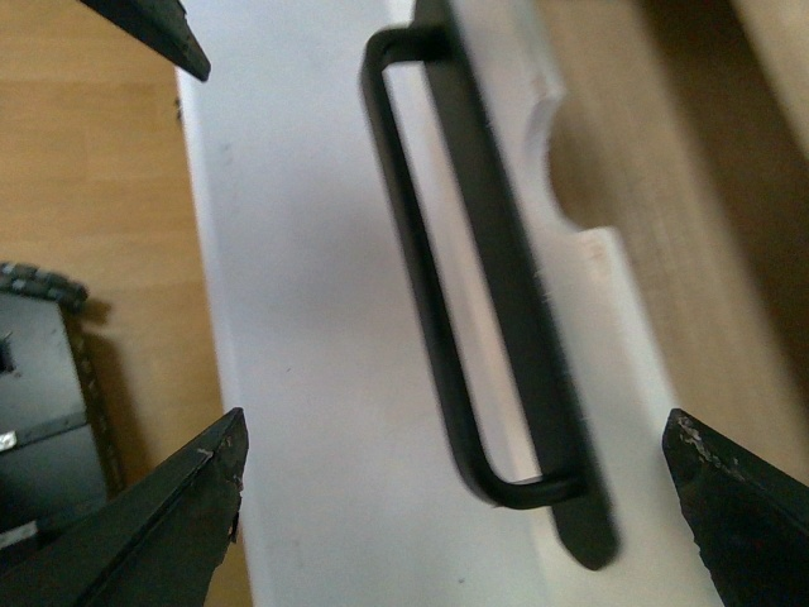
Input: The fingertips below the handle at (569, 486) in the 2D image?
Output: No
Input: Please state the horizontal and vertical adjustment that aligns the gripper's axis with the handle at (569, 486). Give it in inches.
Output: Right: 1.5 inches, down: 1.8 inches
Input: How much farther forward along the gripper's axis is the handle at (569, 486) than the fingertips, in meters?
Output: 0.023 meters
